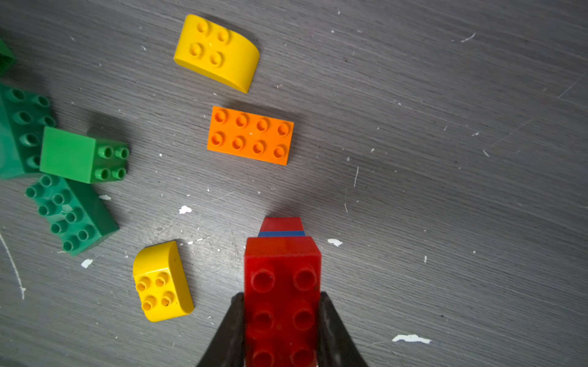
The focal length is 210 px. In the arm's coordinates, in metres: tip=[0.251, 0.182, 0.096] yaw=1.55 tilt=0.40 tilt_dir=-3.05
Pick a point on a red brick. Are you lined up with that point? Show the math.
Red brick: pixel (281, 301)
Going straight down, the gripper lands at: (284, 302)
Error right in the image ≈ -0.001 m
Error up in the image ≈ 0.007 m
Image right, in the arm's axes = (cos(yaw), sin(yaw)) = (cos(1.55), sin(1.55)) = (0.021, 1.000)
Image up, in the arm's axes = (-sin(yaw), cos(yaw)) = (-1.000, 0.021)
Move = error right * image right + error up * image up = -0.001 * (0.021, 1.000) + 0.007 * (-1.000, 0.021) = (-0.007, -0.001) m
Target = tip + move = (0.251, 0.182) + (-0.007, -0.001) = (0.244, 0.181) m
Length of the move = sqrt((-0.007)^2 + (-0.001)^2) = 0.007 m
Lined up (within 0.02 m)? 0.007 < 0.02, so yes
